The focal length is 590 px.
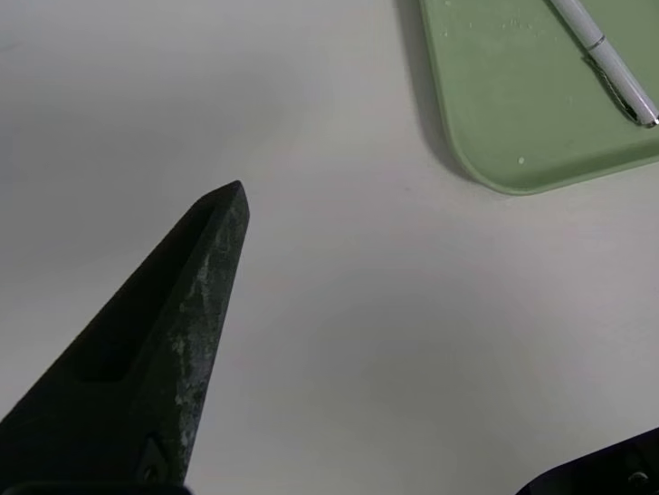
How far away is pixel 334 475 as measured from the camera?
0.871 feet

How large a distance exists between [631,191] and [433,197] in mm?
99

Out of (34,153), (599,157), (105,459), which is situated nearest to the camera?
(105,459)

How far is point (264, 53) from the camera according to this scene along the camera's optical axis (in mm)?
225

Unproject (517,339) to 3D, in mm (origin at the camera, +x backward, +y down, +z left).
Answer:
(-264, 43, -88)

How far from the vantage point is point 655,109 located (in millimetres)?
240

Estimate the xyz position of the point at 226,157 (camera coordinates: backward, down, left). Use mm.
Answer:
(-231, -35, 38)

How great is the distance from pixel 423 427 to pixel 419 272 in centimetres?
7.3

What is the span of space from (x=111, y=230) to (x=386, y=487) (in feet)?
0.533

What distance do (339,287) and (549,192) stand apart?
103mm

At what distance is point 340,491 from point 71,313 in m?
0.136

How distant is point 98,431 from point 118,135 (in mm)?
172

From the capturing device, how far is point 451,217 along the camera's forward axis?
0.814ft

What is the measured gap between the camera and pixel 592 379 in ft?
0.902

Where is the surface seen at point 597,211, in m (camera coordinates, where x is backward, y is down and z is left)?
(-0.257, -0.017, -0.125)

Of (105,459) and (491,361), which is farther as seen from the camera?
(491,361)

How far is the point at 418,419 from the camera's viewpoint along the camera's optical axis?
0.872 ft

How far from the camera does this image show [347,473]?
26.6cm

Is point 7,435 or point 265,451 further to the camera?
point 265,451

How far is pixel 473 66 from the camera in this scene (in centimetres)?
23.4

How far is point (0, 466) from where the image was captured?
7.1cm

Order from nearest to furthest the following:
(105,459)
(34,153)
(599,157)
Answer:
(105,459) → (34,153) → (599,157)

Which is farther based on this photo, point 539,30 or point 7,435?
point 539,30
